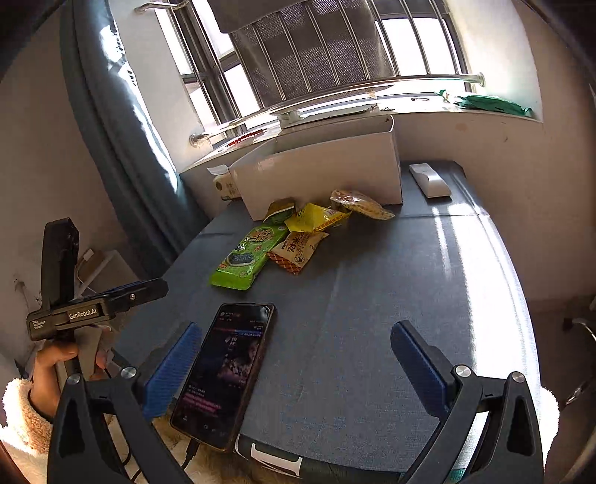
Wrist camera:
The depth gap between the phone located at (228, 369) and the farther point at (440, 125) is 7.0 in.
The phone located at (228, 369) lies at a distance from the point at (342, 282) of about 6.1 in.
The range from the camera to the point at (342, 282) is 10.0 in.
